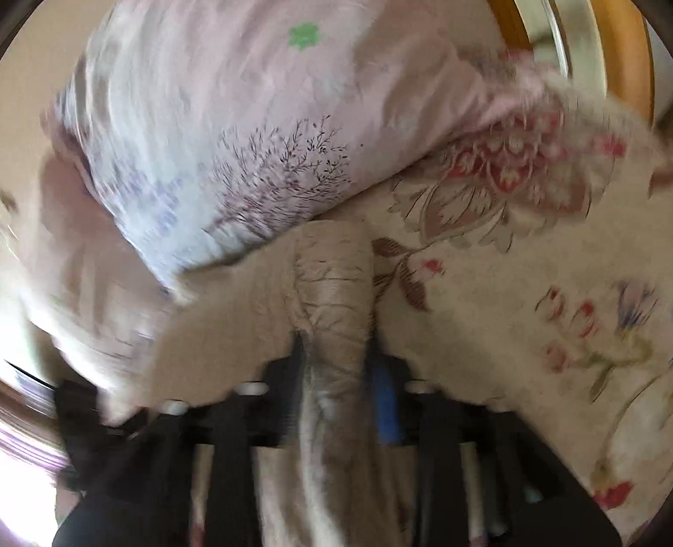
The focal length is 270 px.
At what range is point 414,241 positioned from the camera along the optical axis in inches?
6.77

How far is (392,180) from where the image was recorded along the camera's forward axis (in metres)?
0.210

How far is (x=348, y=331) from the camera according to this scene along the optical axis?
4.71 inches

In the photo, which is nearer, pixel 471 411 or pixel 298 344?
pixel 471 411

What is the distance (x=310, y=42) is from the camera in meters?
0.129

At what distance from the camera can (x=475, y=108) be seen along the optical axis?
0.548ft

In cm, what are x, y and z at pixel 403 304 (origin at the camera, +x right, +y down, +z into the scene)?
(4.0, 1.8, 15.7)

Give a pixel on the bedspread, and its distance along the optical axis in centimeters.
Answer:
(531,292), 11.2 centimeters

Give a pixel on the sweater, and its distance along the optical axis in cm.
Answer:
(333,292), 12.9 cm

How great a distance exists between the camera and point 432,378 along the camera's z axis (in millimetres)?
125

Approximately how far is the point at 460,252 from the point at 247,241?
0.587 ft

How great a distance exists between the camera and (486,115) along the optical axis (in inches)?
6.62

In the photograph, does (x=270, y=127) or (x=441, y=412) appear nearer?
(x=441, y=412)

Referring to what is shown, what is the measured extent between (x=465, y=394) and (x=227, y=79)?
0.248 metres

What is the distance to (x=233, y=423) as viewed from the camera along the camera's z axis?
63 mm

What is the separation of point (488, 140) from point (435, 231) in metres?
0.090

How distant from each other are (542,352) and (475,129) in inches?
6.76

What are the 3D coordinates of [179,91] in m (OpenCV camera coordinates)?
(-0.126, -0.146, 0.149)

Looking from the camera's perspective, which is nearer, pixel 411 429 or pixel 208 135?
pixel 411 429
